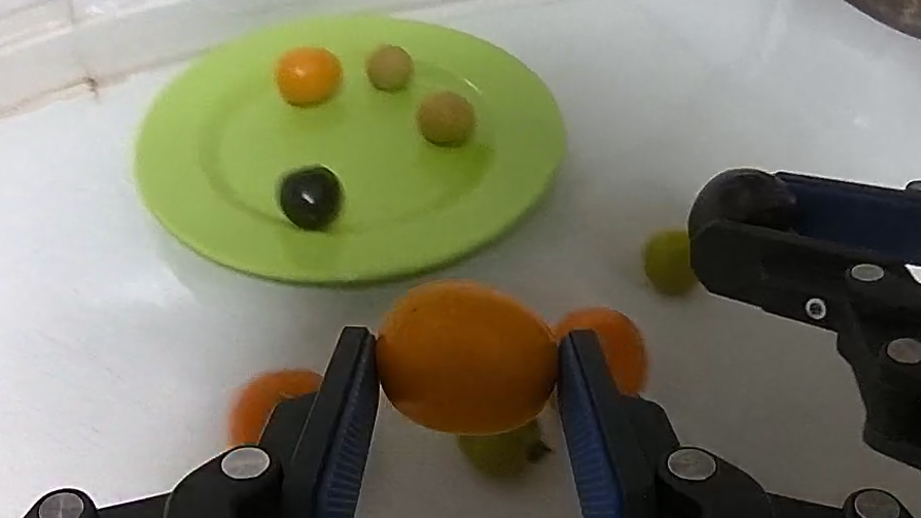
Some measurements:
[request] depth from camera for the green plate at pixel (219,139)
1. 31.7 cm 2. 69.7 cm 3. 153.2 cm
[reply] 1
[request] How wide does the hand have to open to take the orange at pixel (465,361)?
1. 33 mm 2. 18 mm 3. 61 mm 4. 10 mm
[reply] 1
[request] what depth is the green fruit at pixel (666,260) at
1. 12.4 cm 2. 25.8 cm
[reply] 2
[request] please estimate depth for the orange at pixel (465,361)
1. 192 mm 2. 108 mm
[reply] 2
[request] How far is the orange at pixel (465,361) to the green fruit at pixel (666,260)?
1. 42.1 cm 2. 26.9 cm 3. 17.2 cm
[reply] 3
